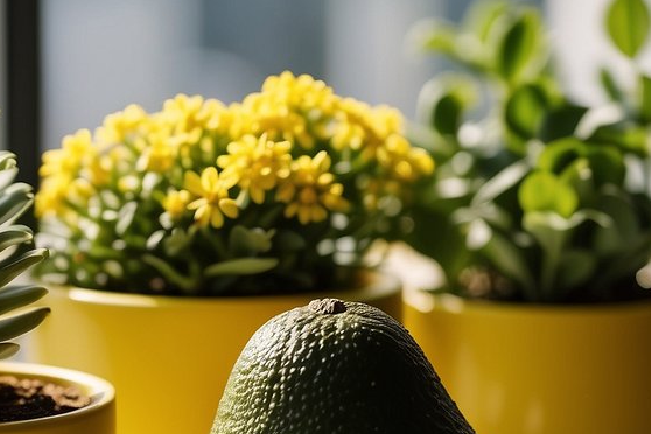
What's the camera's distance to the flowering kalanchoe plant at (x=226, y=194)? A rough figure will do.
Approximately 675 mm.
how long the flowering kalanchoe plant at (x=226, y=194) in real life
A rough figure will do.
Maybe 118 mm.
